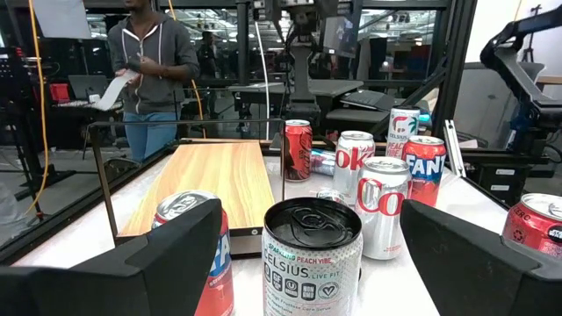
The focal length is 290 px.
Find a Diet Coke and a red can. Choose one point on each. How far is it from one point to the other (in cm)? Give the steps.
Diet Coke: pixel (385, 178), depth ≈ 32.1 cm
Red can: pixel (533, 222), depth ≈ 24.1 cm
Offset across the image ≈ 10.5 cm
Depth offset = 32.1 − 24.1 = 8.0 cm
Straight-line distance = √(offset across the image² + depth offset²) = √(10.5² + 8.0²) = 13.2 cm
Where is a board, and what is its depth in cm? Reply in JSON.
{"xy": [217, 168], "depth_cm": 55.1}
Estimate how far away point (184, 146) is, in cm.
69.6
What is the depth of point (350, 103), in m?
1.090
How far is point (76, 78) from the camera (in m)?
2.357
